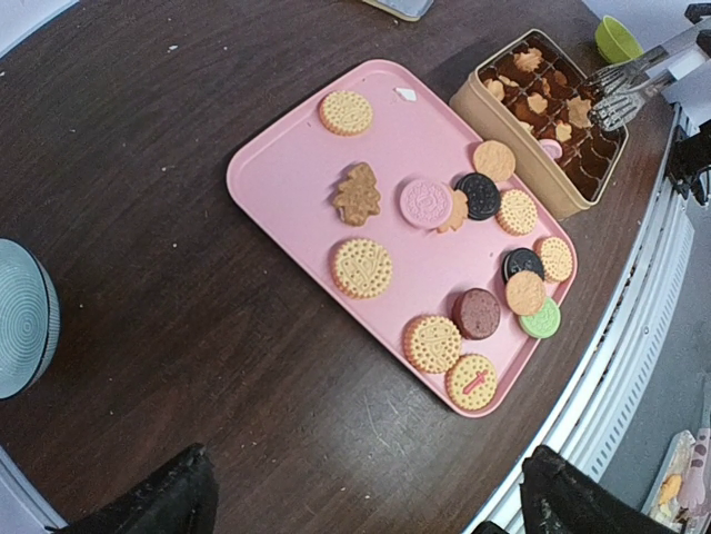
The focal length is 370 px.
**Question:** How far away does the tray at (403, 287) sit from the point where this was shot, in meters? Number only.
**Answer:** 0.307

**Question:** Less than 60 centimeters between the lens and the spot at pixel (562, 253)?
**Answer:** Yes

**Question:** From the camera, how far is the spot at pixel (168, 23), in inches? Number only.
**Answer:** 11.6

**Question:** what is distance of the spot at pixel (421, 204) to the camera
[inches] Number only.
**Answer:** 12.3

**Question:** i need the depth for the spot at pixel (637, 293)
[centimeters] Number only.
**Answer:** 39.9

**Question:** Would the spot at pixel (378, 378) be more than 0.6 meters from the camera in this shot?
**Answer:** No

